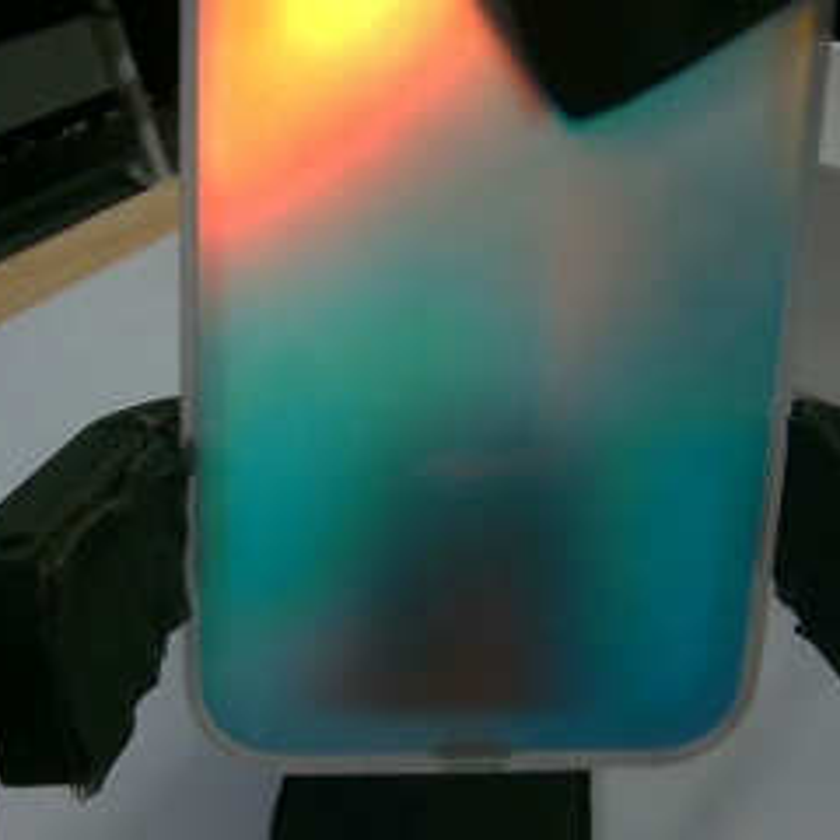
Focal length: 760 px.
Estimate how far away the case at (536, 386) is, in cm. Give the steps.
Actual size ≈ 7.2 cm
Endpoints: (183, 386), (785, 386)
Size in pixels = 785 - 183 = 602 px
Depth = focal length × actual size / size in pixels = 760 × 7.2 / 602 = 9.1 cm
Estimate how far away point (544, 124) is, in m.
0.082
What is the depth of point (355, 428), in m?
0.092
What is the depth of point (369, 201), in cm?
8.5
